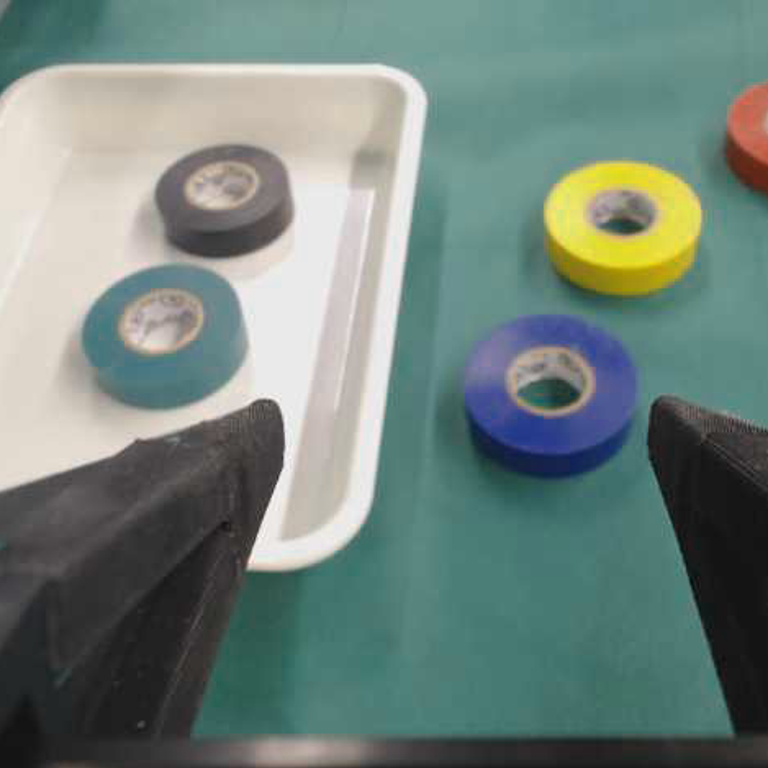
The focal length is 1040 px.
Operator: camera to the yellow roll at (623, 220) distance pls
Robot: 52.4cm
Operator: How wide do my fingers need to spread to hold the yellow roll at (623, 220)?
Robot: 7.3cm
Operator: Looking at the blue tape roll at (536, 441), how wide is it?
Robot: 7.2cm
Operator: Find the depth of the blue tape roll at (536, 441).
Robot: 42.3cm
